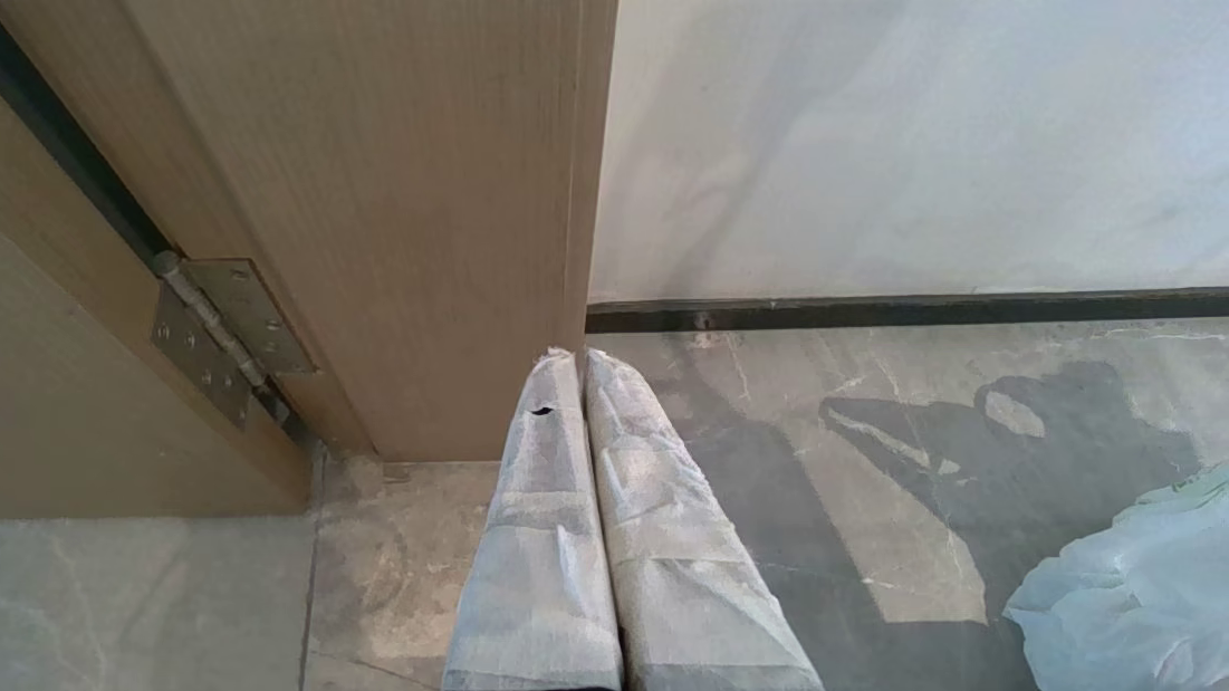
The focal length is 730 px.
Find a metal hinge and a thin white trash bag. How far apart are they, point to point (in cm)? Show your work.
Metal hinge: at (224, 338), depth ≈ 51.9 cm
Thin white trash bag: at (1117, 606), depth ≈ 57.8 cm
Offset in the image plane ≈ 71.8 cm
Depth offset = 57.8 - 51.9 = 5.9 cm
Total distance = √(offset in the image plane² + depth offset²) = √(71.8² + 5.9²) = 72.0 cm
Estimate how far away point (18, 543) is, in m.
0.703
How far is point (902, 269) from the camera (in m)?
0.719
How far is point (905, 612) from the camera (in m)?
0.674
